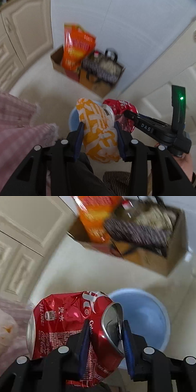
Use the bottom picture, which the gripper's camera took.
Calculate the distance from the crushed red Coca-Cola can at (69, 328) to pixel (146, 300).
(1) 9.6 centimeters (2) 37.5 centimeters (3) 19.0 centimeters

(2) 37.5 centimeters

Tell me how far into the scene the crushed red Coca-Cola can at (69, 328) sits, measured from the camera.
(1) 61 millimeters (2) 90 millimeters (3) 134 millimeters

(3) 134 millimeters

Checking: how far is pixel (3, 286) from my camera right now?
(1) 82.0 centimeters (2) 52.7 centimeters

(1) 82.0 centimeters

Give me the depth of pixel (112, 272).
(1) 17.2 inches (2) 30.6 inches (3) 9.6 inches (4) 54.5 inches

(2) 30.6 inches

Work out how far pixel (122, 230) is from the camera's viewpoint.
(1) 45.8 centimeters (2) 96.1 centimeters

(1) 45.8 centimeters

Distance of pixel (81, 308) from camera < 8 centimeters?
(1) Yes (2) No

(2) No

